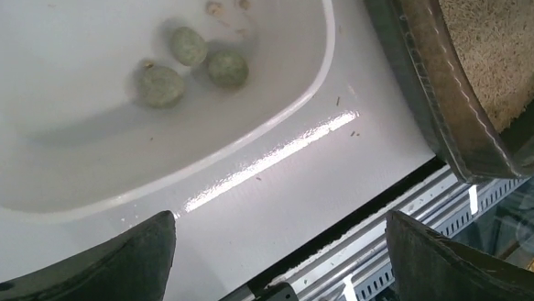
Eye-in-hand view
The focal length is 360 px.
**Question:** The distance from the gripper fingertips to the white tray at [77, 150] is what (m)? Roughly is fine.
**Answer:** 0.22 m

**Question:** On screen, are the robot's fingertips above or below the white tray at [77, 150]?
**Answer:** below

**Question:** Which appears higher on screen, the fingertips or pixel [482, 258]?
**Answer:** the fingertips

